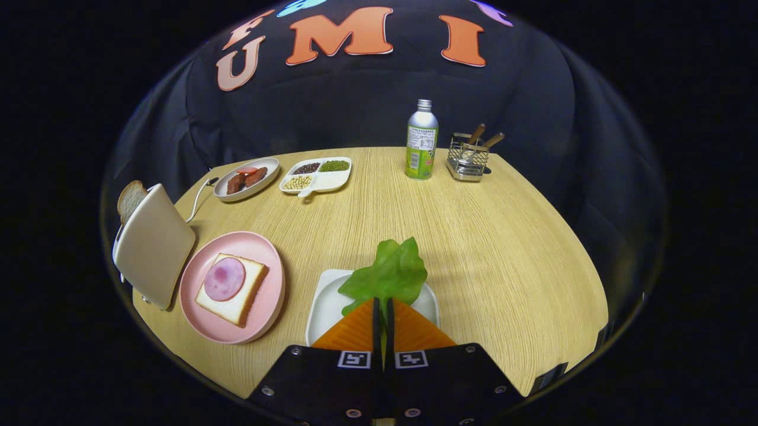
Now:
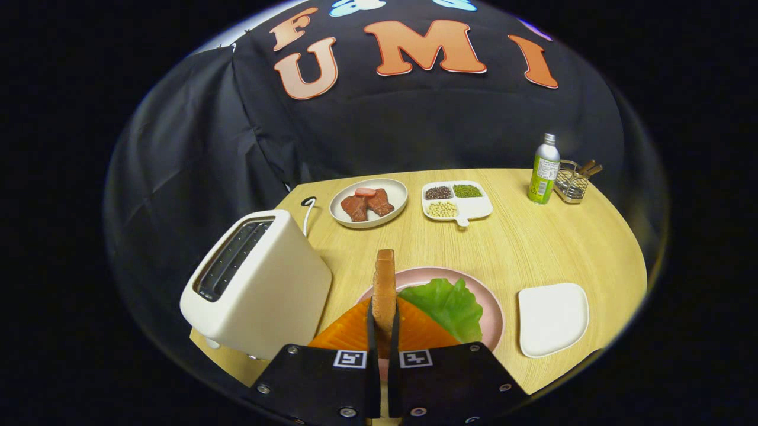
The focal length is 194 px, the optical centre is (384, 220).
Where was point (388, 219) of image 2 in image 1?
[250, 192]
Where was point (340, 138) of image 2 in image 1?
[252, 123]
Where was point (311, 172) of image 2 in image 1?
[233, 155]
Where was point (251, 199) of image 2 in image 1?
[178, 181]
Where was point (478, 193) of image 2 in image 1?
[345, 167]
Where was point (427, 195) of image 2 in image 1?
[296, 171]
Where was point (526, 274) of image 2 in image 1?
[351, 250]
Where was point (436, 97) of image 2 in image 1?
[335, 80]
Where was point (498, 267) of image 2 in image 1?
[320, 239]
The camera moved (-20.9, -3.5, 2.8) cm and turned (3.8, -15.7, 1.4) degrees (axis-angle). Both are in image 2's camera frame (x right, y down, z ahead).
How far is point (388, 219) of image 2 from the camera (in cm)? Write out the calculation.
Same point in image 1: (250, 192)
Lens distortion: too large to triangulate
Estimated depth: about 42.0 cm
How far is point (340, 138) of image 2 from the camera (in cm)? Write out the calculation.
Same point in image 1: (252, 123)
Lens distortion: too large to triangulate
Estimated depth: about 69.8 cm
